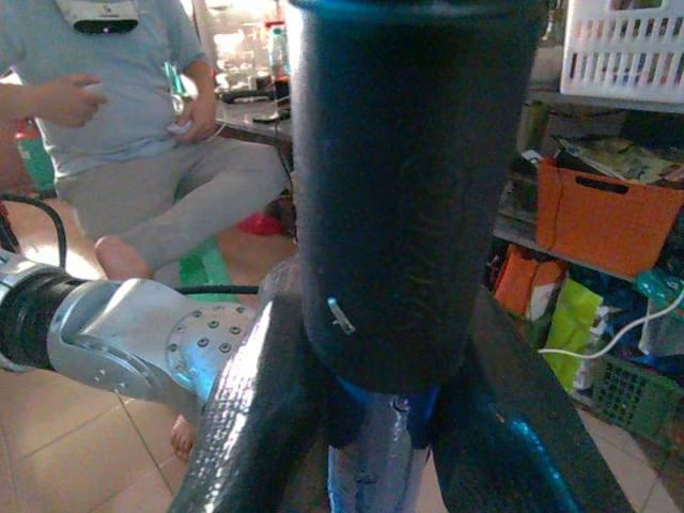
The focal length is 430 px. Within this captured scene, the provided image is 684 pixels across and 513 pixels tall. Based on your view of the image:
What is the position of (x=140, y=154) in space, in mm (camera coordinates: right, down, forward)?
(-503, -235, 1063)

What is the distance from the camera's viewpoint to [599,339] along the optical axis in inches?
39.84

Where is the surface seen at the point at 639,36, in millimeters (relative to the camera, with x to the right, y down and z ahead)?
(504, -361, 735)

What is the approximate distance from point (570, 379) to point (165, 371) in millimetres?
1150

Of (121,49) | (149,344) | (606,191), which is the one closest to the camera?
(149,344)

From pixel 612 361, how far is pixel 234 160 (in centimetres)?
101.0

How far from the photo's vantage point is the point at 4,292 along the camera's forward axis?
10.03 inches

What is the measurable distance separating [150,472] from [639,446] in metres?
1.198

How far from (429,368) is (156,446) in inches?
49.77

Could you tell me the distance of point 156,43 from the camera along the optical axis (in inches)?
42.46

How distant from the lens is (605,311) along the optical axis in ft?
3.199

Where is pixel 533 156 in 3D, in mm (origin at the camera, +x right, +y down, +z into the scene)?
(450, -219, 1018)

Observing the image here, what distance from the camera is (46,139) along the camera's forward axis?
1021 mm

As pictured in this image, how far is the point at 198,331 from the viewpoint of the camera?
0.239 m

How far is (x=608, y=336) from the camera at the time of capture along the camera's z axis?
0.997m

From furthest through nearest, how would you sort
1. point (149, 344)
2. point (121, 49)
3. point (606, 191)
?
point (121, 49)
point (606, 191)
point (149, 344)

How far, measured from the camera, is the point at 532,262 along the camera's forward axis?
3.493 ft

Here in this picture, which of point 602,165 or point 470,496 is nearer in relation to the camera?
point 470,496

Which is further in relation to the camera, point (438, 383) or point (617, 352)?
point (617, 352)

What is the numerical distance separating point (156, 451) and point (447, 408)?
1.242 meters

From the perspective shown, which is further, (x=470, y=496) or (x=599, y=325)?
(x=599, y=325)

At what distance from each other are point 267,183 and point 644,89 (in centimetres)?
77.9

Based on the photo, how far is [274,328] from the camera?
64mm
